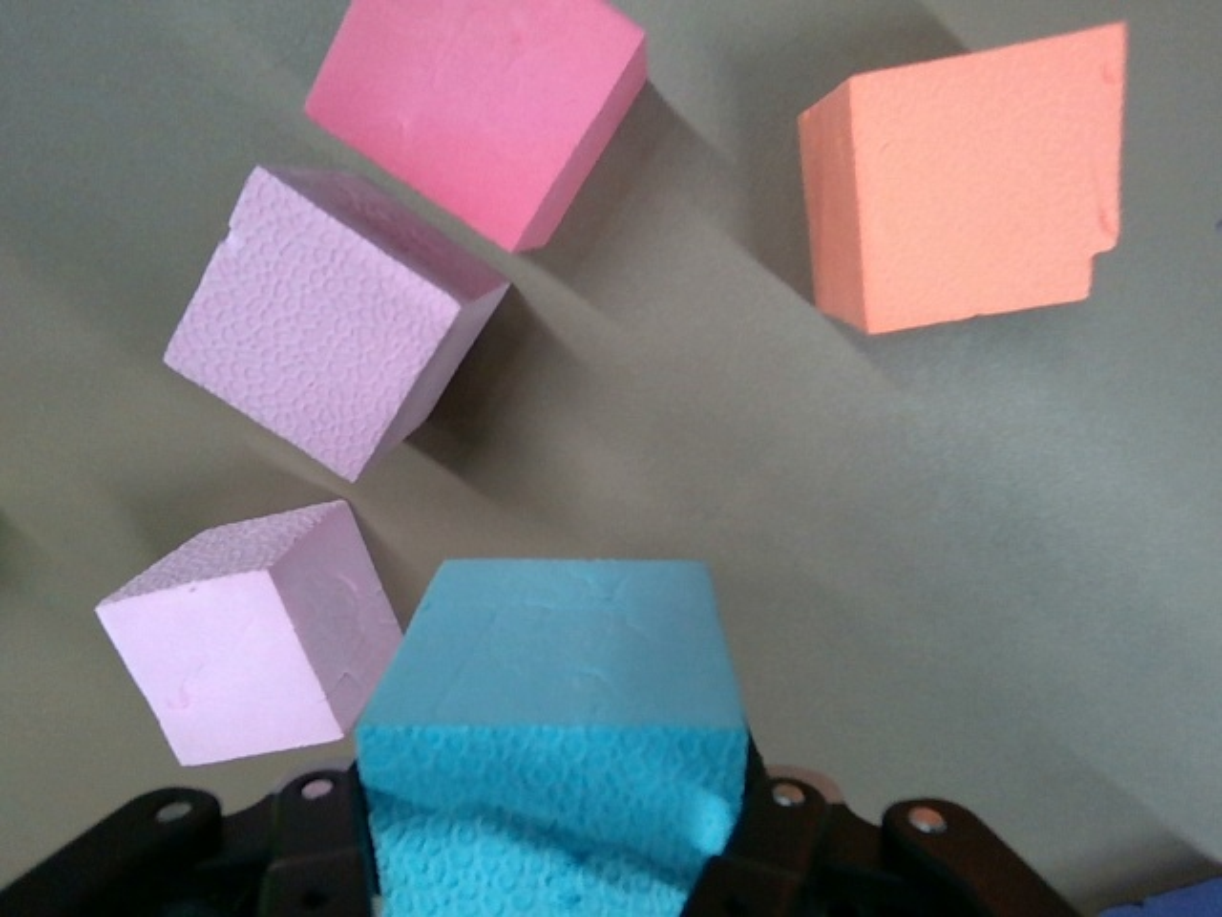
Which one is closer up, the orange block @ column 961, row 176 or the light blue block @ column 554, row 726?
light blue block
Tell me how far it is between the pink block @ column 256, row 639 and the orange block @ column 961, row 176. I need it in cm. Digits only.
23.3
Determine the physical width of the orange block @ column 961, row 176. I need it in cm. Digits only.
7.7
